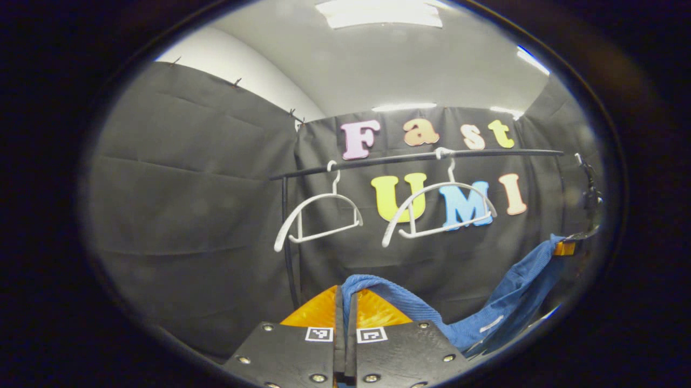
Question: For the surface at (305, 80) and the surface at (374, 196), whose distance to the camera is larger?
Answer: The surface at (305, 80)

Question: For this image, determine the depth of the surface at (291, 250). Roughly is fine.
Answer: 36 in

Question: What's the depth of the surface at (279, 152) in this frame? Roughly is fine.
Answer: 44 in

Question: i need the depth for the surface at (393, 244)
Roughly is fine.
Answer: 34 in

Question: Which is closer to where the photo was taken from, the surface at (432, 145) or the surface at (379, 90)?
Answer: The surface at (432, 145)

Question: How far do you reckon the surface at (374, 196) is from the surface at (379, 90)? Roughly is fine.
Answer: 89 in

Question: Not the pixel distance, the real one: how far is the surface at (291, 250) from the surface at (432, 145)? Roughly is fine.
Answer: 45 in

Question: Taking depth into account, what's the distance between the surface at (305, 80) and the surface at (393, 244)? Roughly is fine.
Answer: 109 in

